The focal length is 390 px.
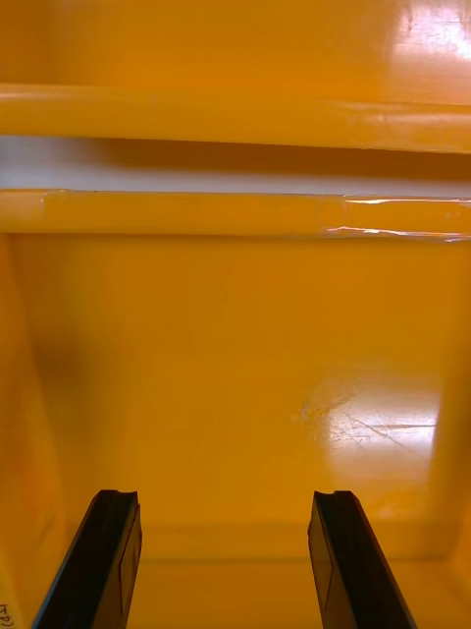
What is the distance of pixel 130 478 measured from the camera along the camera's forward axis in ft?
0.89

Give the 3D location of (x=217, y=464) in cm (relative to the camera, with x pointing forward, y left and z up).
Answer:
(26.9, 0.7, -10.4)

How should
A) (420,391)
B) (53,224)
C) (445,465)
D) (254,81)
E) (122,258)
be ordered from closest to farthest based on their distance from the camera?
(53,224) → (254,81) → (122,258) → (420,391) → (445,465)

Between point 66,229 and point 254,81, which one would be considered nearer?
point 66,229

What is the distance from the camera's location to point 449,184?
201 mm

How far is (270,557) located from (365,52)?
337 mm

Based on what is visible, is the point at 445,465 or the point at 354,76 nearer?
the point at 354,76

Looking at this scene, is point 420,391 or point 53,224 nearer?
point 53,224

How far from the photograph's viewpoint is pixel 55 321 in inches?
8.84

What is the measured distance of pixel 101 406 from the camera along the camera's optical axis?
24.8cm

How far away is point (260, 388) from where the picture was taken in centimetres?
24.6

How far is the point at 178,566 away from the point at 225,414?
0.460ft

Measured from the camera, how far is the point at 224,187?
0.652 feet

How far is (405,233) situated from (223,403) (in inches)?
6.03

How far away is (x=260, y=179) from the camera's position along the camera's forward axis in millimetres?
198

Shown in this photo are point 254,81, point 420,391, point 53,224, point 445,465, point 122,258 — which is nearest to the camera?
point 53,224

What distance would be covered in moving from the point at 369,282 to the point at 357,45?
11.6 cm

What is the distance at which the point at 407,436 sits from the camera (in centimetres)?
26.4

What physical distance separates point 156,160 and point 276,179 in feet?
0.20

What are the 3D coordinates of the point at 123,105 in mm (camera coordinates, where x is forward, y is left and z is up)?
(126, 34, 68)

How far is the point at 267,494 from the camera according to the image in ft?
0.92

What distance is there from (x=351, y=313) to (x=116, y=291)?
0.448ft

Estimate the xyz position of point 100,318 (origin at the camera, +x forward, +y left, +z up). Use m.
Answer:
(0.225, 0.074, -0.003)
